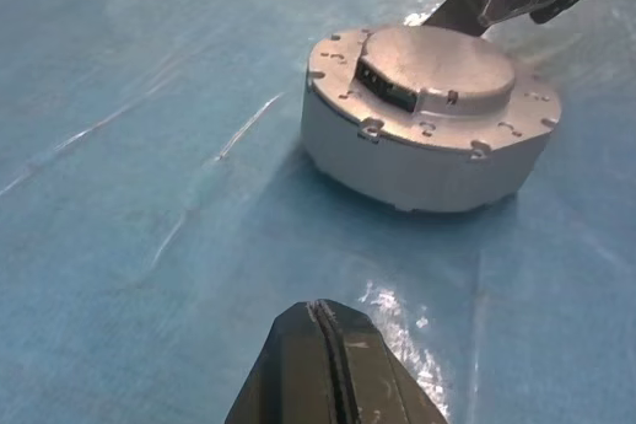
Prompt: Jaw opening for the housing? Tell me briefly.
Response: To fit around the housing, the fingers should spread 8.9 cm.

